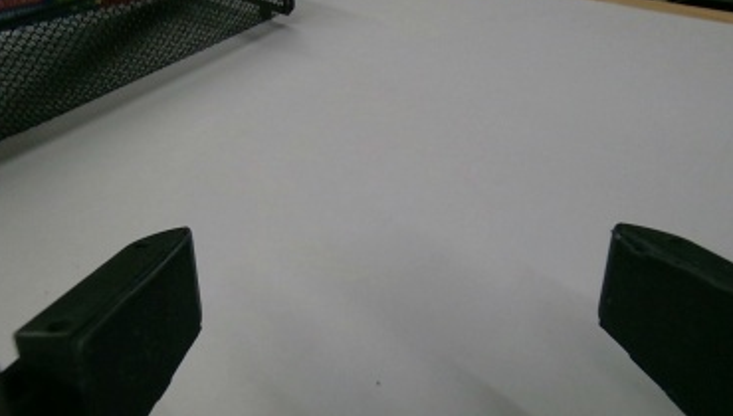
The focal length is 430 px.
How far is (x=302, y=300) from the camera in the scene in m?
0.150

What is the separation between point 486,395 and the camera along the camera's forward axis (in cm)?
12.4

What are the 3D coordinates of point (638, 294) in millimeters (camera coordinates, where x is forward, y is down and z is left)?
(81, 16, -51)

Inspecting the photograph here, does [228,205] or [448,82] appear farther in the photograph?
[448,82]

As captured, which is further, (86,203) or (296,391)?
(86,203)

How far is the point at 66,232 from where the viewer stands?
18.1cm

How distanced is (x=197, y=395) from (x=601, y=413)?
11.6 cm

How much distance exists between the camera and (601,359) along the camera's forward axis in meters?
0.130

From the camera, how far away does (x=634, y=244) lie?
0.082 m

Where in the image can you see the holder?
[90, 40]

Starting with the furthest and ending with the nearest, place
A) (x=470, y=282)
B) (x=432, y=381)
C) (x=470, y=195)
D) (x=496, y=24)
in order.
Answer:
(x=496, y=24), (x=470, y=195), (x=470, y=282), (x=432, y=381)

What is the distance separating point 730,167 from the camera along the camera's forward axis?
0.608ft

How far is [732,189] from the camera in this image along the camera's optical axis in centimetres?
17.6

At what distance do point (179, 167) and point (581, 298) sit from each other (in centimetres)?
18.2

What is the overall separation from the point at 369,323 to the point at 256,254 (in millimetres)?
53

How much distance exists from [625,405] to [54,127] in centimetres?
29.2

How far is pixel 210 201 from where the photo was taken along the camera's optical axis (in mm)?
189

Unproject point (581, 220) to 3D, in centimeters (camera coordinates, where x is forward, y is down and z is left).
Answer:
(16.9, 0.5, -8.4)
